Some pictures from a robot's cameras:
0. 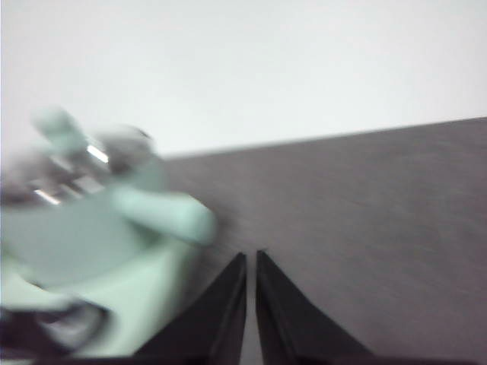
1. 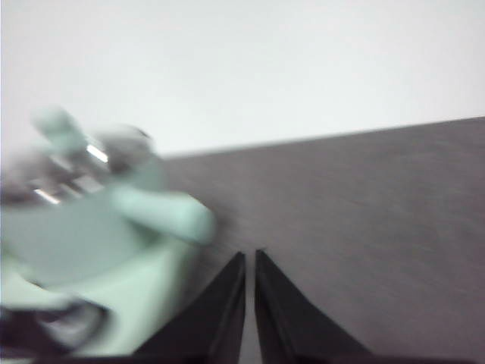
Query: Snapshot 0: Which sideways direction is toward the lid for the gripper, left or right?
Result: left
